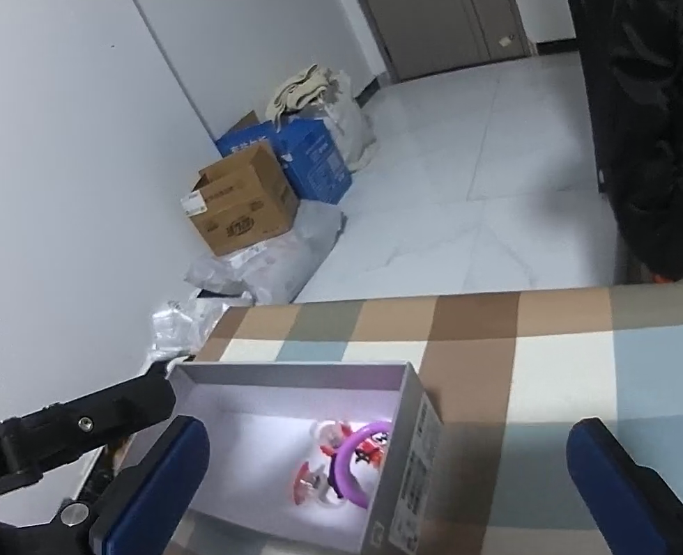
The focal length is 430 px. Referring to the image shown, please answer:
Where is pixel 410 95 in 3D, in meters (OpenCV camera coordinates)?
(0.341, -0.963, 2.099)

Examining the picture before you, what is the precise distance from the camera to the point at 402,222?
3.975 ft

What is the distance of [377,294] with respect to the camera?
102.0 centimetres

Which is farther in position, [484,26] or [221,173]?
[484,26]

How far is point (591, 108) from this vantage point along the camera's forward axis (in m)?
0.79

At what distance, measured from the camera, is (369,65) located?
7.698 feet

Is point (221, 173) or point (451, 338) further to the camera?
point (221, 173)

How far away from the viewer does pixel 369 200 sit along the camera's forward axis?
139.1cm

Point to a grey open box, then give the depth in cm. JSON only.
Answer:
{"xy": [410, 497], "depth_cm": 18.5}

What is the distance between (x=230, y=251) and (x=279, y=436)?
1001 mm

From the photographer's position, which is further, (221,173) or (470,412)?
(221,173)

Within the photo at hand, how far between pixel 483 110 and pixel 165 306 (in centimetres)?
139.5

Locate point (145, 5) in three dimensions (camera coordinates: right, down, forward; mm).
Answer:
(-645, -856, 1060)

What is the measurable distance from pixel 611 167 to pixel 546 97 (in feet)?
4.51

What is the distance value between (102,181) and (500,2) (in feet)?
6.71

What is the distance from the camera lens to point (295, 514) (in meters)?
0.23

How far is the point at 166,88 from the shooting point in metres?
1.17

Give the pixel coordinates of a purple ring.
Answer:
[341,469]

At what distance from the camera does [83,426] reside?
0.386ft
